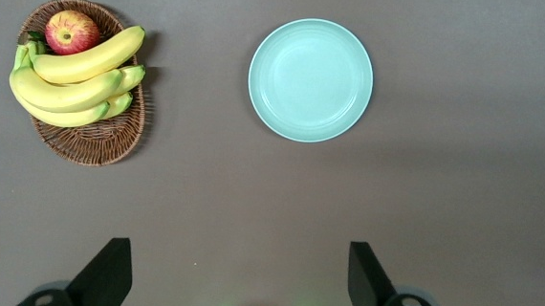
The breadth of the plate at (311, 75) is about 19.9 centimeters.
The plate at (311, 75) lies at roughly 61.5 centimeters from the camera.
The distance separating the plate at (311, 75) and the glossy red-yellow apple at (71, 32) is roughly 37.8 centimeters.
